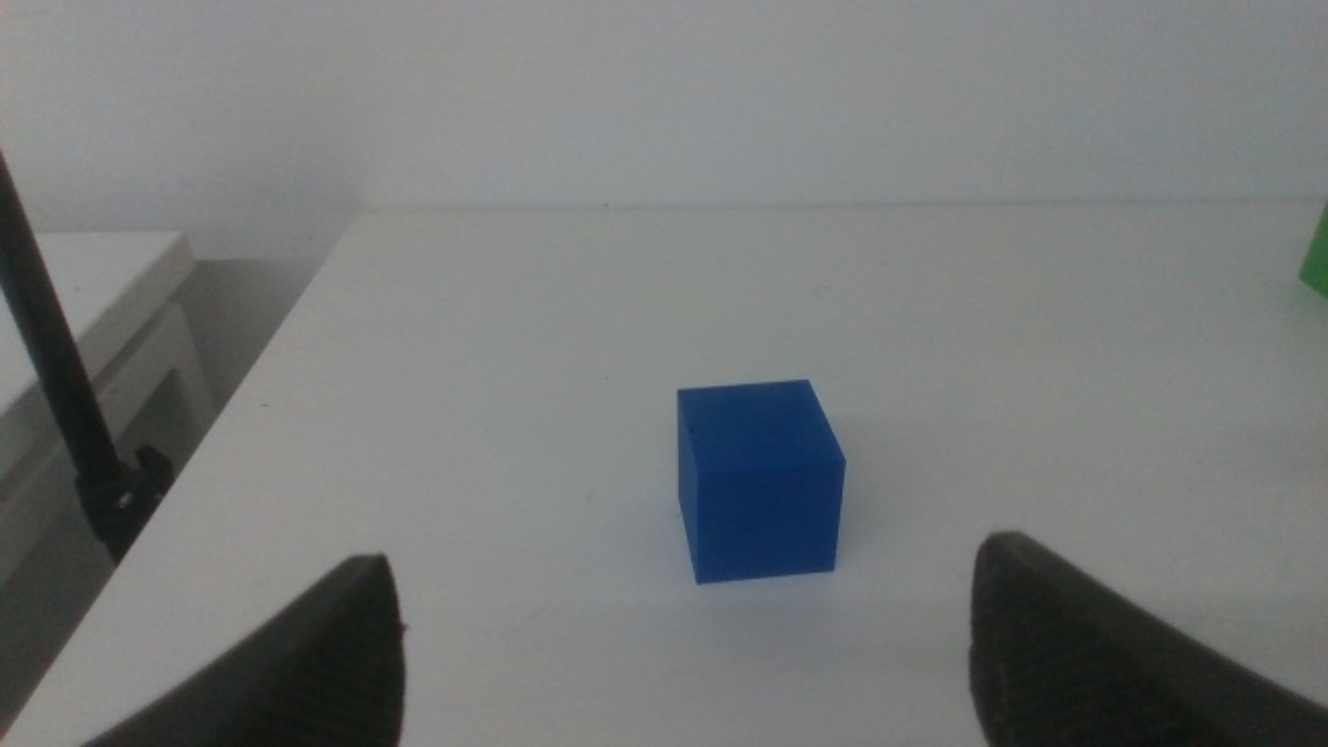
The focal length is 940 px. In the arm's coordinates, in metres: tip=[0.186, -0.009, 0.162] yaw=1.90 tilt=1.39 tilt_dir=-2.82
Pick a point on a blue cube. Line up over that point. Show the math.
Blue cube: at (758, 447)
Spot straight below the gripper: below the picture
Error right in the picture ~ 0.030 m
Error up in the picture ~ 0.171 m
Picture right, in the arm's axes = (cos(yaw), sin(yaw)) = (cos(1.90), sin(1.90)) = (-0.323, 0.946)
Picture up, in the arm's axes = (-sin(yaw), cos(yaw)) = (-0.946, -0.323)
Move = error right * picture right + error up * picture up = 0.030 * (-0.323, 0.946) + 0.171 * (-0.946, -0.323) = (-0.171, -0.027) m
Target = tip + move = (0.186, -0.009) + (-0.171, -0.027) = (0.015, -0.036) m
Length of the move = sqrt((-0.171)**2 + (-0.027)**2) = 0.173 m
Lined up before moving (within 0.02 m)? 0.173 >= 0.02, so no
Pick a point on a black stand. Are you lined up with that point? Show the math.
Black stand: at (121, 490)
Spot straight below the gripper: below the picture
Error right in the picture ~ -0.268 m
Error up in the picture ~ 0.284 m
Picture right, in the arm's axes = (cos(yaw), sin(yaw)) = (cos(1.90), sin(1.90)) = (-0.323, 0.946)
Picture up, in the arm's axes = (-sin(yaw), cos(yaw)) = (-0.946, -0.323)
Move = error right * picture right + error up * picture up = -0.268 * (-0.323, 0.946) + 0.284 * (-0.946, -0.323) = (-0.182, -0.345) m
Target = tip + move = (0.186, -0.009) + (-0.182, -0.345) = (0.004, -0.354) m
Length of the move = sqrt((-0.182)**2 + (-0.345)**2) = 0.390 m
Lined up (within 0.02 m)? 0.390 >= 0.02, so no
